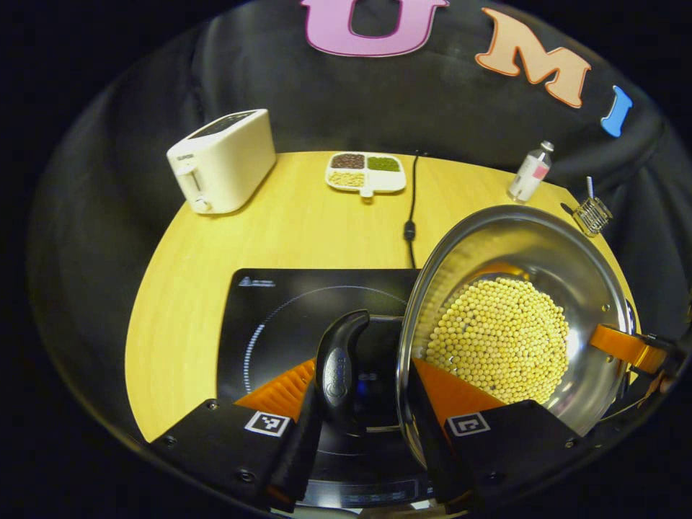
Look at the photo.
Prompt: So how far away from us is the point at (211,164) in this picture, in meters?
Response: Approximately 0.271 meters.

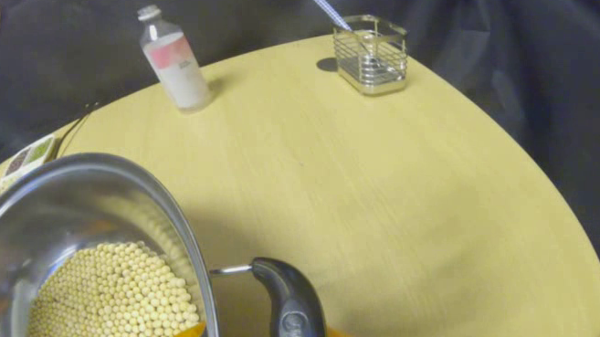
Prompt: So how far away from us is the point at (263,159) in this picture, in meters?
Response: Approximately 0.327 meters.

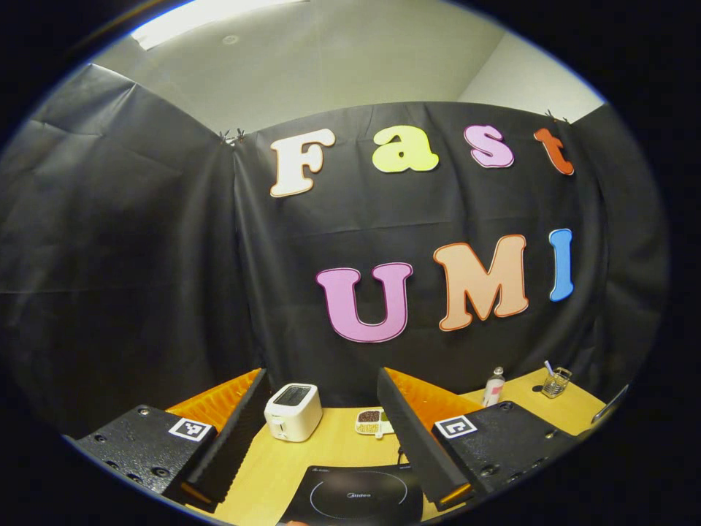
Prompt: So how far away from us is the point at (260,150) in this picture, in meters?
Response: Approximately 0.820 meters.

